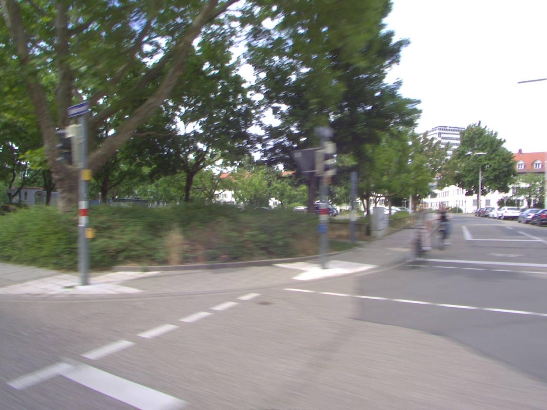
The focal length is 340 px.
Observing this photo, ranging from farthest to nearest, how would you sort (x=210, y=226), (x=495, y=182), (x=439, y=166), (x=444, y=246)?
(x=495, y=182) > (x=439, y=166) > (x=444, y=246) > (x=210, y=226)

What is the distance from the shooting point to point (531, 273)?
27.3 feet

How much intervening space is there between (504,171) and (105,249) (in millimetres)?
77205

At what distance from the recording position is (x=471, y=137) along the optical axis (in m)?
70.8

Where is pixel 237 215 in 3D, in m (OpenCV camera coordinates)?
(-1.18, 0.34, 11.04)

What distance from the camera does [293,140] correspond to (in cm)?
2045

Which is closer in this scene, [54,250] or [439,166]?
[54,250]

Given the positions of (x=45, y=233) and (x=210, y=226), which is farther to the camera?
(x=210, y=226)

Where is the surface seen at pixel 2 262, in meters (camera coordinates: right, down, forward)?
(-7.58, 1.55, 9.28)

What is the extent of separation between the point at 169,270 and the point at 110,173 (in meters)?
19.2

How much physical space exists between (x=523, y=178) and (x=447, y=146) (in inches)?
1962

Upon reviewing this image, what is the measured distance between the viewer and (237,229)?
10.6 meters

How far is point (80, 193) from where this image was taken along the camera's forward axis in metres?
9.30

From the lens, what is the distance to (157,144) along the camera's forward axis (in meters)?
19.3

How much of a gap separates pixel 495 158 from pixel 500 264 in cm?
7064

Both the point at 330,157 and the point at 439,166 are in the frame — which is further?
the point at 439,166

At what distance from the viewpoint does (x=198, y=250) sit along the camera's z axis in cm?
877

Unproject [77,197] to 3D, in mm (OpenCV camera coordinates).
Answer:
(-5434, -204, 9244)

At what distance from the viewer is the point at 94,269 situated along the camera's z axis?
8025mm

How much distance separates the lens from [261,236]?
360 inches

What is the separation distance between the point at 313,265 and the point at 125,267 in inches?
189

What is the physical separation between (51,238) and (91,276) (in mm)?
1678

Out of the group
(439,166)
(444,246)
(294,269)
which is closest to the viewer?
(294,269)
